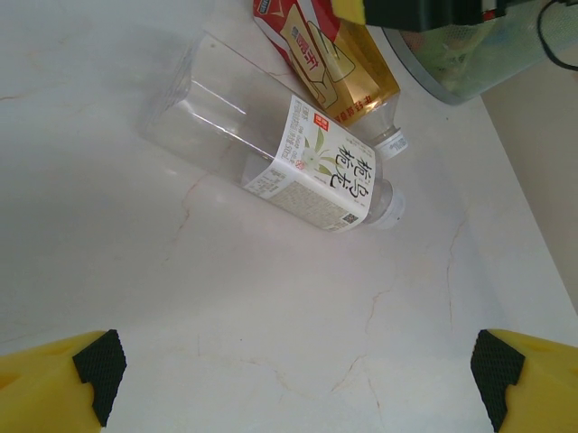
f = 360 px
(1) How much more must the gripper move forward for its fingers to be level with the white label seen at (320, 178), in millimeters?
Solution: about 148 mm
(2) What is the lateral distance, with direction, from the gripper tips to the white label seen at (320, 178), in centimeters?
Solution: right by 1.7 cm
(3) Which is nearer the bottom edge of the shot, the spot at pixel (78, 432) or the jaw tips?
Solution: the spot at pixel (78, 432)
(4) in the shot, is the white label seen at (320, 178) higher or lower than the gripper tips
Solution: higher
